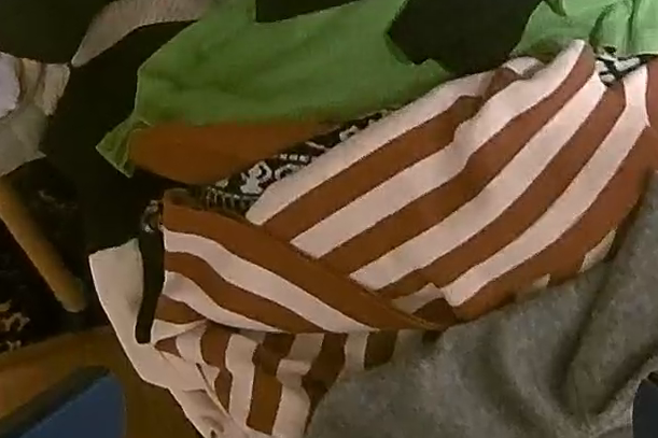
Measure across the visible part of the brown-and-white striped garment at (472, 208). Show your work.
Actual span ~ 11.9 cm
Edge pixels: (415, 102), (521, 298)
Span in pixels = sqrt((521 - 415)**2 + (298 - 102)**2) = 223 px
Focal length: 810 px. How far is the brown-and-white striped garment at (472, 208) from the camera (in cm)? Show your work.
Depth = focal length * actual span / span in pixels = 810 * 11.9 / 223 = 43.2 cm
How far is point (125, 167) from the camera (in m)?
0.510
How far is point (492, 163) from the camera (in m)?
0.412
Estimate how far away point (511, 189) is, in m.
0.411
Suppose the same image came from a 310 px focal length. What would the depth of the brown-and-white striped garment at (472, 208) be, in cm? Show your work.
Depth = focal length * actual span / span in pixels = 310 * 11.9 / 223 = 16.5 cm
